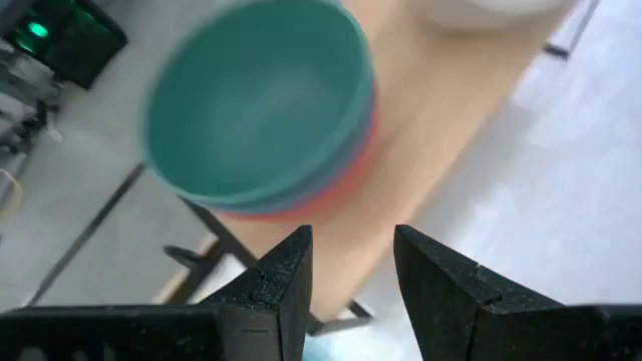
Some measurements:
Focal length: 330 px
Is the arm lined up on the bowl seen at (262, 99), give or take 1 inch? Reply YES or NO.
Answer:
NO
